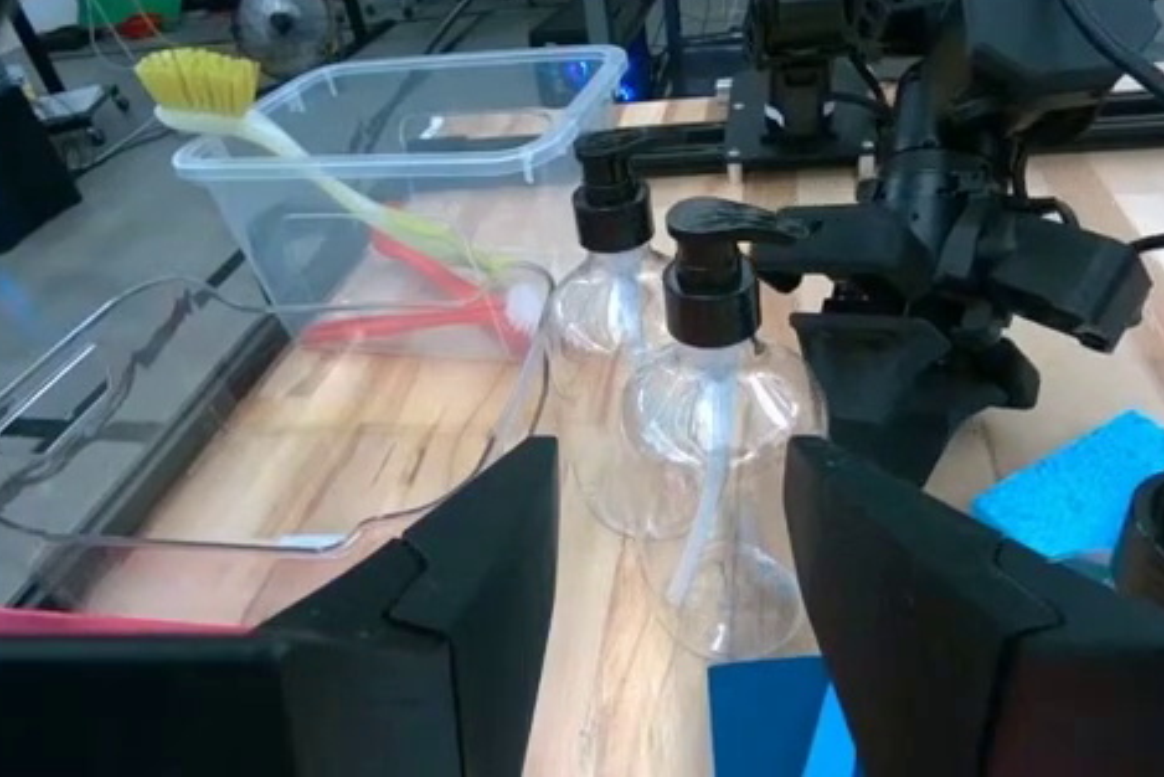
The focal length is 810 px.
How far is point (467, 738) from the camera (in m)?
0.06
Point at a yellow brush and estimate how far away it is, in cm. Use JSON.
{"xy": [197, 80], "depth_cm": 47.6}
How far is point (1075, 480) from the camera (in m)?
0.34
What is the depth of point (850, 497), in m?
0.09
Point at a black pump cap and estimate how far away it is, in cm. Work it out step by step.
Position in the image: (711, 281)
Endpoints: (728, 343), (738, 202)
Span in the image = sqrt((738 - 728)^2 + (343 - 202)^2) = 141 px
Actual span: about 4.5 cm
Depth = focal length * actual span / span in the image = 810 * 4.5 / 141 = 25.9 cm
